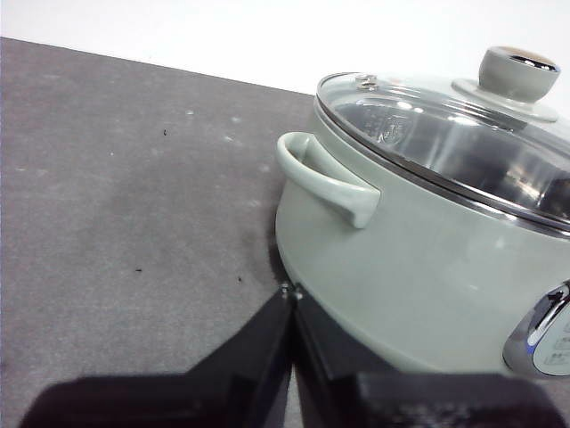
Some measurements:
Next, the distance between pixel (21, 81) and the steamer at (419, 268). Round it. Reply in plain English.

That's roughly 21 inches.

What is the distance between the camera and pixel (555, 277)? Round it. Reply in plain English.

Maybe 8 inches.

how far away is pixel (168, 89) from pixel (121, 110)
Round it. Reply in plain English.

Looks like 5 inches.

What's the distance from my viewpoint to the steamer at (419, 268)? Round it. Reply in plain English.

It's roughly 8 inches from the lens.

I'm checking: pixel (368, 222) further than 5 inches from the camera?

Yes.

